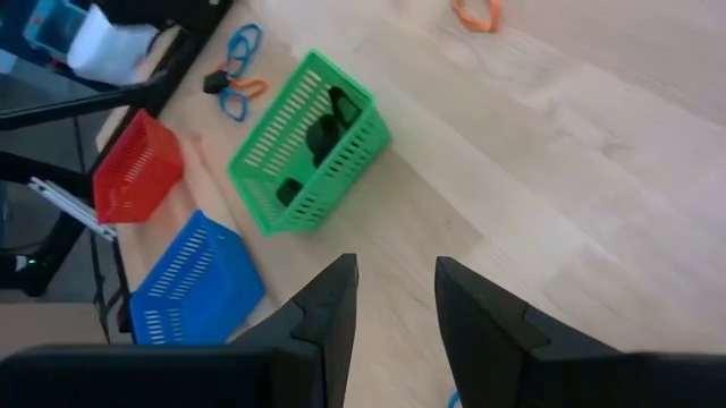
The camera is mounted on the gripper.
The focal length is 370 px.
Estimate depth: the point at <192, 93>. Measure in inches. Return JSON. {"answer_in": 23.1}
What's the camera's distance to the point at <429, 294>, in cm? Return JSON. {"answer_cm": 28.4}
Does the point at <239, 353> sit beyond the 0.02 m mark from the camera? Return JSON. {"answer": true}
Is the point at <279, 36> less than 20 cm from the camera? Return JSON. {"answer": false}
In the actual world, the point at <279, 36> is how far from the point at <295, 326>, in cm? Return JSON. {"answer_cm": 50.1}
